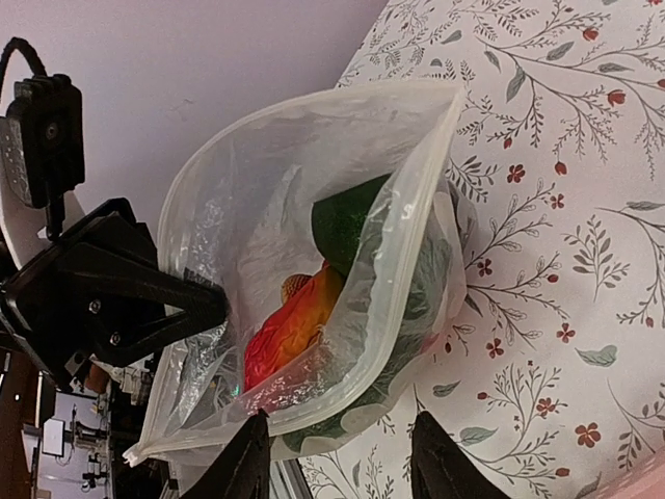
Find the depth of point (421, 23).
Close to 40.6 centimeters.
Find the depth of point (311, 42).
Close to 54.7 centimeters.
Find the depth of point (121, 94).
Close to 47.2 centimeters.
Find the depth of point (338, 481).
Close to 30.7 centimeters.
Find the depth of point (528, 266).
Close to 22.7 centimeters.
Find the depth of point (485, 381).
Close to 22.8 centimeters.
